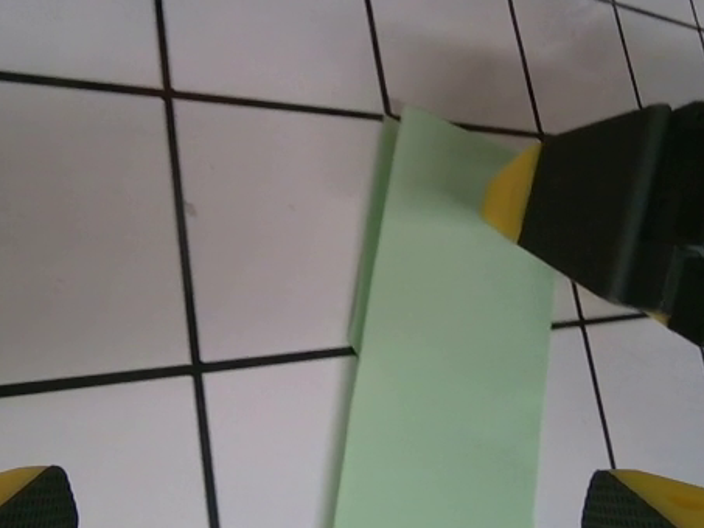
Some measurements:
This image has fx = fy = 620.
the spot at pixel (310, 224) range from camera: 0.240 m.
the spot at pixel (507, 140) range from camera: 0.314 m.
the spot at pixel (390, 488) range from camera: 0.231 m.
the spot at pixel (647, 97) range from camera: 0.397 m.
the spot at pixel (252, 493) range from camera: 0.203 m.
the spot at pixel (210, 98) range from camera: 0.230 m.
